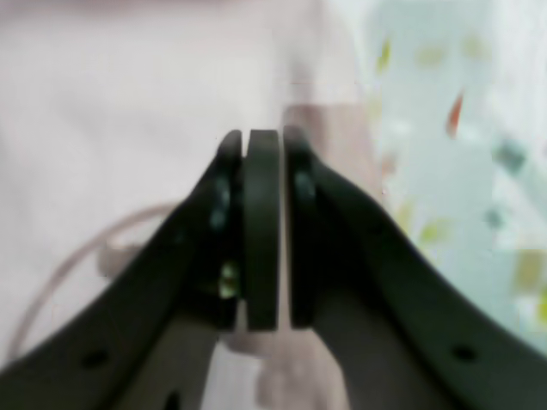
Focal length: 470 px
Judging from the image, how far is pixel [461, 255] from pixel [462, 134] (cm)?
It's about 3.8cm.
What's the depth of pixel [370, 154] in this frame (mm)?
That's 153mm.
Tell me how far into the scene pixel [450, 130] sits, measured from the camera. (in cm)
Roughly 14.9cm.
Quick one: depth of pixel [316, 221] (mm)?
91mm from the camera.
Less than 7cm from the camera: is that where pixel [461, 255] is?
no
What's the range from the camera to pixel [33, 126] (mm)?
Somewhere near 164mm.
